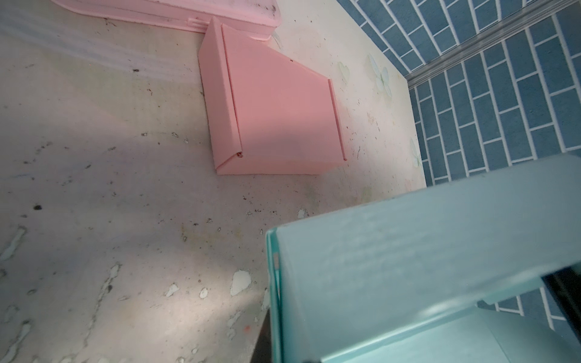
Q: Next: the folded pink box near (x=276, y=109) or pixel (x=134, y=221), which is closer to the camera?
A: pixel (x=134, y=221)
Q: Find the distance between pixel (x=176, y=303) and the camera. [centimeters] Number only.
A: 14.7
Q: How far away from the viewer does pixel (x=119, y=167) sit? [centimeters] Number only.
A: 13.9
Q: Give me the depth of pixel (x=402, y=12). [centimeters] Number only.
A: 48.7
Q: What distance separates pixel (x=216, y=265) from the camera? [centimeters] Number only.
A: 16.9
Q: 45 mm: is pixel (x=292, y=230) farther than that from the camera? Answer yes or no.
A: Yes.
